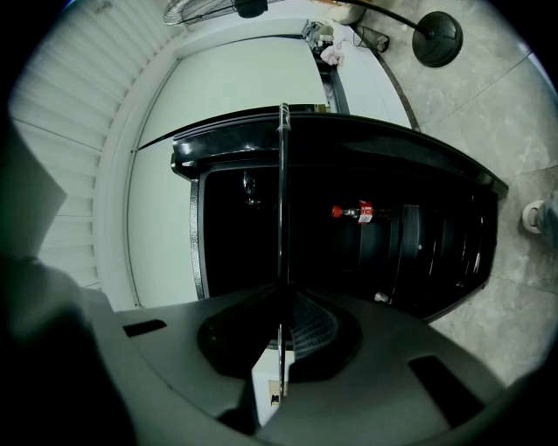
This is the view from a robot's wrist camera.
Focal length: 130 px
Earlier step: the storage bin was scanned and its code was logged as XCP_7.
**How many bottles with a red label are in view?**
There is one bottle with a red label.

**I need to know: is the red-capped bottle at pixel (354, 211) over 20 cm from the camera?**
Yes.

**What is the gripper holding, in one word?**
Nothing

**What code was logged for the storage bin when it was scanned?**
XCP_7

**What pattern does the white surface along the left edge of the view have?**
It has a series of parallel ridges or slats.

